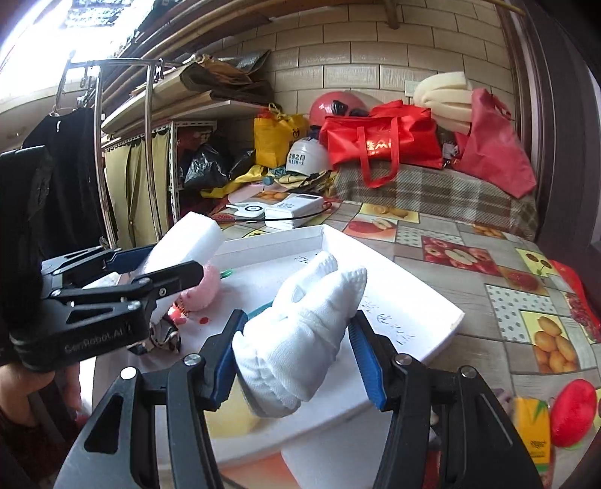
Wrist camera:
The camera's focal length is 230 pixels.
For this image, is the camera closer to the point at [331, 352] or not, when compared with the point at [224, 311]? (Y/N)
Y

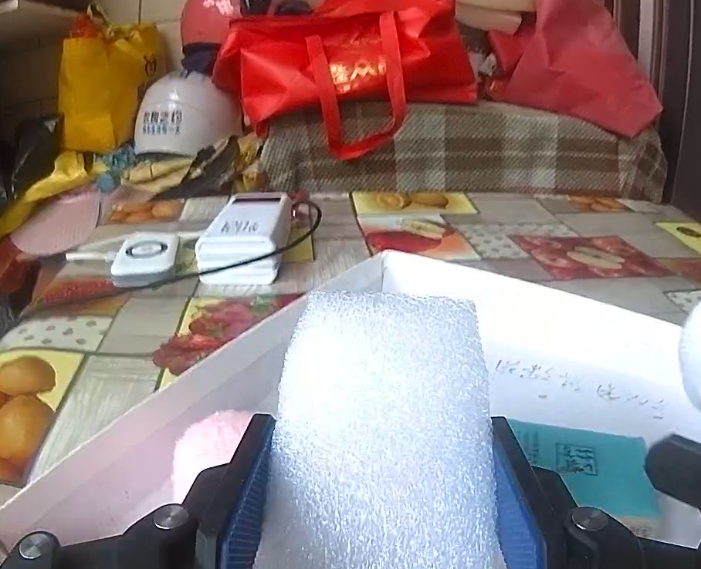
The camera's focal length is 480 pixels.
For this image, is the camera closer to the point at [664, 418] or not, when compared with the point at [492, 560]? (Y/N)
N

